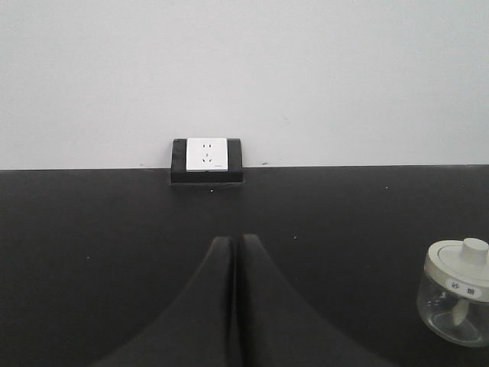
Tell me the sideways distance I'd have to cover to line up with the round knob at (474, 252). In cm, please. Return JSON. Count right as positive.

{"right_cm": 23.2}

For alignment with the cream-white lid at (457, 264), how much vertical motion in the tool frame does the gripper need, in cm? Return JSON. Count down as positive.

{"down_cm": 14.9}

Still short of the round knob at (474, 252) after the jaws advance 11 cm straight ahead? Return JSON.

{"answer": true}

Would you need to slide right to line up with the cream-white lid at (457, 264)? Return JSON.

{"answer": true}

